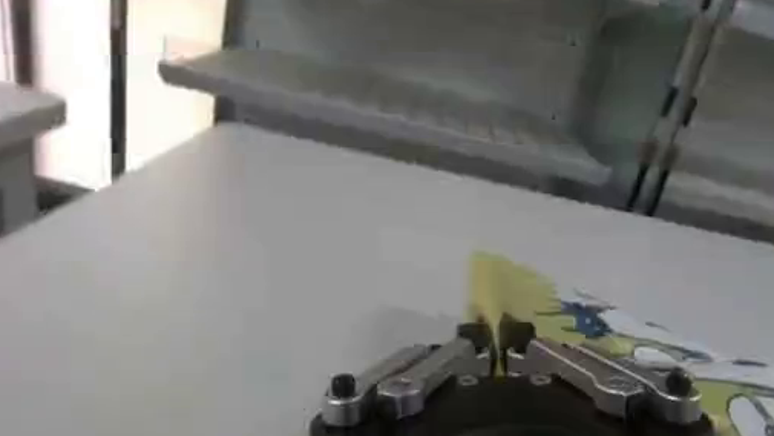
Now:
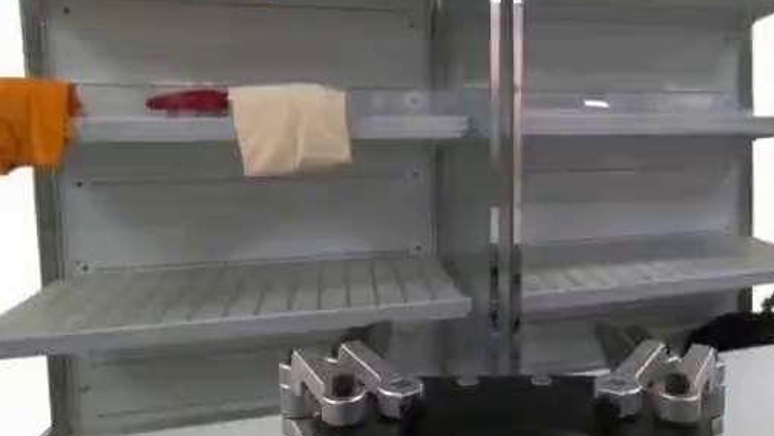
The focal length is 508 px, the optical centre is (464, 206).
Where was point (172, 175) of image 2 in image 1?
out of view
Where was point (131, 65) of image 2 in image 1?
out of view
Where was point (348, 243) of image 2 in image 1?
[490, 91]
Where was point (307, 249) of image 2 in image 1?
[450, 85]
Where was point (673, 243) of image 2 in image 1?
out of view
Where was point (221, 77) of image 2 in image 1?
out of view
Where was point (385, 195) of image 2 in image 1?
[539, 55]
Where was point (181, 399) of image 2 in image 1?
hidden
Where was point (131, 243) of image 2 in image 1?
[298, 31]
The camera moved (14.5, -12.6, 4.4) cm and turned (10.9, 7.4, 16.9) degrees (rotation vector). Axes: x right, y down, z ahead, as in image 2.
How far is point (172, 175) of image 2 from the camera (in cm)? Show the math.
Match in image 1: out of view, so can't triangulate
Depth by eye: about 120.1 cm
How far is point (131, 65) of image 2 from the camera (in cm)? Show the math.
Match in image 1: out of view, so can't triangulate
Depth by eye: about 118.0 cm
